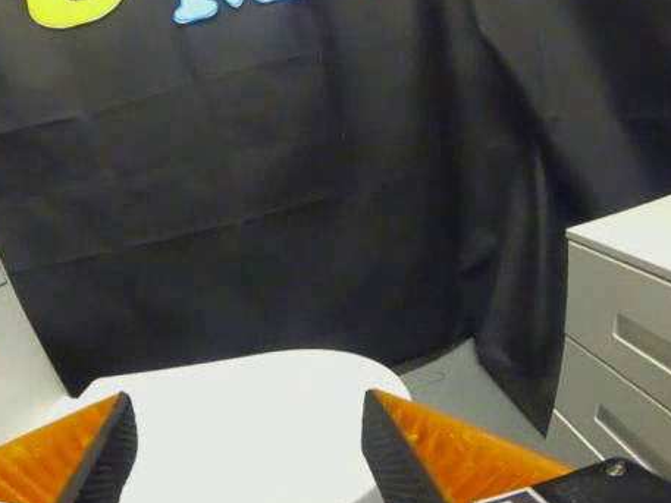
Quick one: depth of the surface at <162, 76>?
Options: 2017 mm | 1000 mm
Answer: 1000 mm
Is the surface at <240, 226> more than 1900 mm from where the picture was taken?
Options: Yes | No
Answer: No
What distance separates the surface at <188, 245> from the surface at <0, 254>?
Options: 226 mm | 107 mm | 478 mm
Answer: 478 mm
